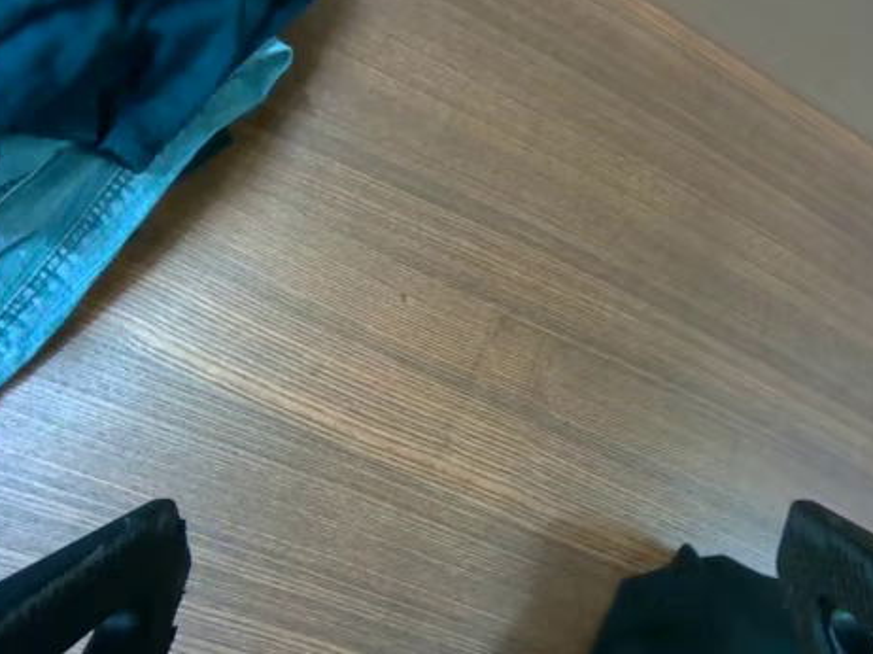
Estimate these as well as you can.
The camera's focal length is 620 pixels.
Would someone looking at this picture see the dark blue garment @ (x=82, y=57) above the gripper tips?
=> yes
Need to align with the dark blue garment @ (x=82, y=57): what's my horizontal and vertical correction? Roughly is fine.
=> left: 150 mm, up: 59 mm
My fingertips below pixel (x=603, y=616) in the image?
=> no
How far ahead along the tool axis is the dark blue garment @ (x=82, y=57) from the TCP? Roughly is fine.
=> 172 mm
